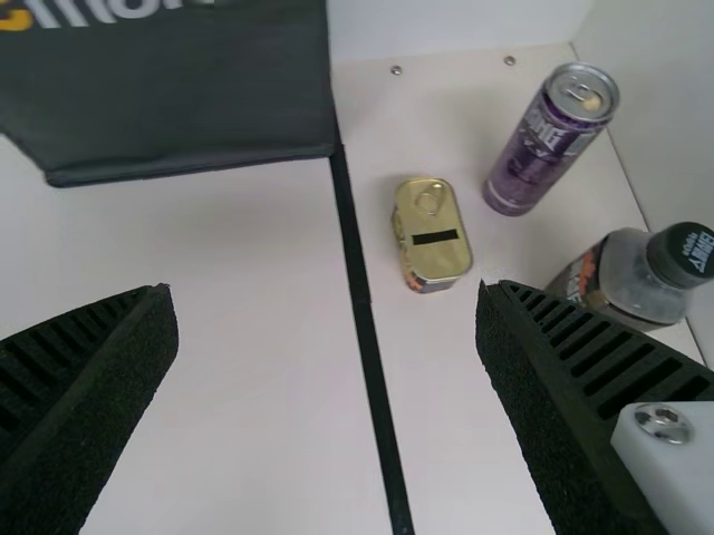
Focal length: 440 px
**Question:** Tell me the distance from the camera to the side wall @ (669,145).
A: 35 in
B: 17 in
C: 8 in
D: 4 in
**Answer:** B

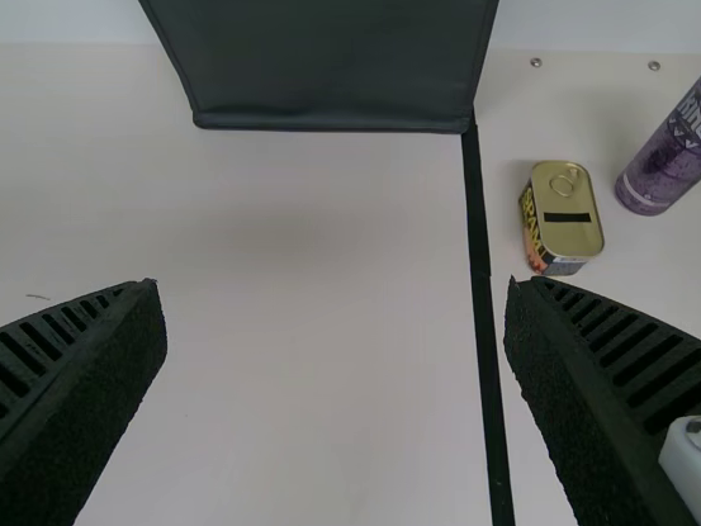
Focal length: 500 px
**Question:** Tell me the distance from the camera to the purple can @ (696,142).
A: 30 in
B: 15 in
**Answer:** B

